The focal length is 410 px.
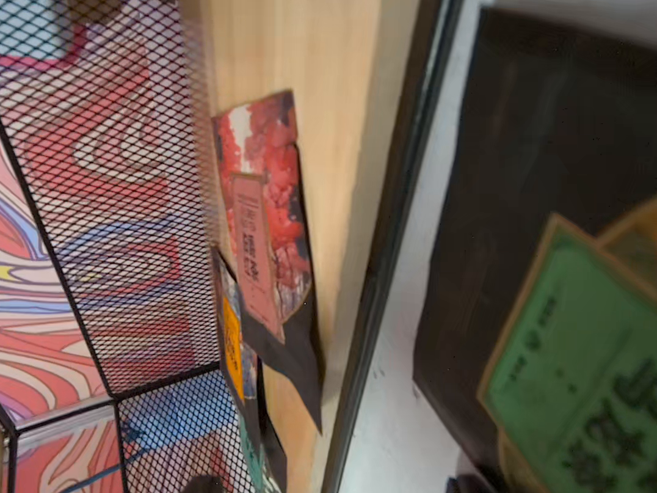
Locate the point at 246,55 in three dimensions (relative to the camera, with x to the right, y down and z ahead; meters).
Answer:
(-0.026, -0.056, 0.134)

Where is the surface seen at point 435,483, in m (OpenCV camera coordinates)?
(0.029, 0.060, 0.107)

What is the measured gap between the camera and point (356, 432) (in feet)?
0.48

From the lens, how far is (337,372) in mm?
133

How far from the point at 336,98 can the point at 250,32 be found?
0.05 metres

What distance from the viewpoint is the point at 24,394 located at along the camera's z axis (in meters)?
0.68

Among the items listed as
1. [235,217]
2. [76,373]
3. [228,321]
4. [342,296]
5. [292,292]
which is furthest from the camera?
[76,373]

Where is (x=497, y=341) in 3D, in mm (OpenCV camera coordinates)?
(31, 16, 73)

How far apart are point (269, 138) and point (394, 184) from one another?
5.0 centimetres

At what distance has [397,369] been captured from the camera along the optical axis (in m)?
0.11

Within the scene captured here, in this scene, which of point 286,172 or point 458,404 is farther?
point 286,172

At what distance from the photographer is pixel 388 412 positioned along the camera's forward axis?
0.12 meters

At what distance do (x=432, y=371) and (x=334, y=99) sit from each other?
0.203ft

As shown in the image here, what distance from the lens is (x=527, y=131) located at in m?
0.06

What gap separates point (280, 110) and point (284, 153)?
0.01 metres

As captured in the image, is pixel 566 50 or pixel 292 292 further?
pixel 292 292

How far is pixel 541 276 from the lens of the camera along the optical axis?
0.06m

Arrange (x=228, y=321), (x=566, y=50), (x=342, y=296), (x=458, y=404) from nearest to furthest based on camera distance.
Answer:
(x=566, y=50) < (x=458, y=404) < (x=342, y=296) < (x=228, y=321)

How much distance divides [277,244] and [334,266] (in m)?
0.03

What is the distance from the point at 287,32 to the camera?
106mm

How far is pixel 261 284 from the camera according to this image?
16.1 centimetres

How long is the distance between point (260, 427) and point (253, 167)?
14.3 centimetres

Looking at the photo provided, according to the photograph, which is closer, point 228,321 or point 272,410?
point 272,410
